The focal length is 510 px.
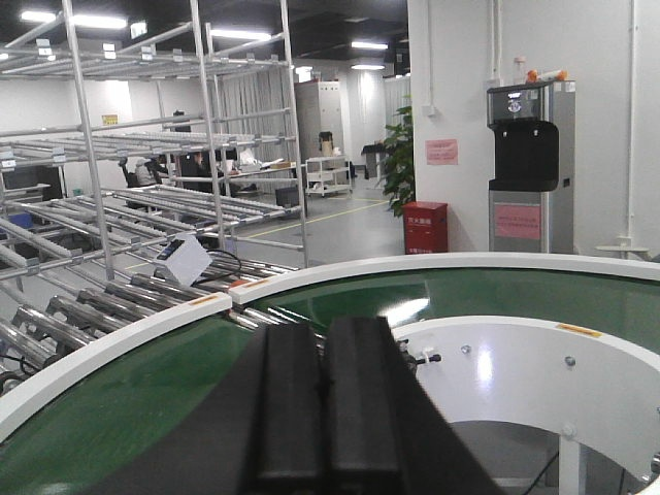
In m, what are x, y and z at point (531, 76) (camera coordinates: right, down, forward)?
(1.301, -0.919, 3.149)

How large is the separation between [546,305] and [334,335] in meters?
1.279

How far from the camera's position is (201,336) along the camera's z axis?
120.9cm

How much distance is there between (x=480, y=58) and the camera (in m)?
3.621

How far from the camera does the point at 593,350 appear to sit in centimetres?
96.8

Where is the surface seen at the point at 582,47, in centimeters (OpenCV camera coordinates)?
(161.3, -109.8, 315.6)

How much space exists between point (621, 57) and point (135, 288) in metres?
2.992

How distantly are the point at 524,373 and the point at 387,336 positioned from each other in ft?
3.543

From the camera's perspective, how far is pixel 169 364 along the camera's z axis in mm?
1083

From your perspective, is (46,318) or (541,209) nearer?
(46,318)

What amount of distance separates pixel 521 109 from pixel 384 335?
3236 mm

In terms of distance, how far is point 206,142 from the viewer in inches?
88.77

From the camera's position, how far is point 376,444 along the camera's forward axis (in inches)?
3.04

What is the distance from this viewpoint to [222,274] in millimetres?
1794

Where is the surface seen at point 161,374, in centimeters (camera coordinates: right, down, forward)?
(-32.0, 30.1, 103.7)

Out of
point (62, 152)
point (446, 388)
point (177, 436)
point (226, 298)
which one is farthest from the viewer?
point (62, 152)

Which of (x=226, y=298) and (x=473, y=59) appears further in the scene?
(x=473, y=59)

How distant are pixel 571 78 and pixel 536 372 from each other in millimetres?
2743

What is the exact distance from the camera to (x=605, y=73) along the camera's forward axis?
10.167 ft

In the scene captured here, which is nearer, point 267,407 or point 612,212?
point 267,407

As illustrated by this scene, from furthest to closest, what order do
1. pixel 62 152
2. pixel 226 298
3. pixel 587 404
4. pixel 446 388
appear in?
pixel 62 152 > pixel 226 298 > pixel 446 388 > pixel 587 404

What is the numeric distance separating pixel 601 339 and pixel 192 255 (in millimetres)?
1266

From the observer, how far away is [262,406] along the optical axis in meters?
0.088
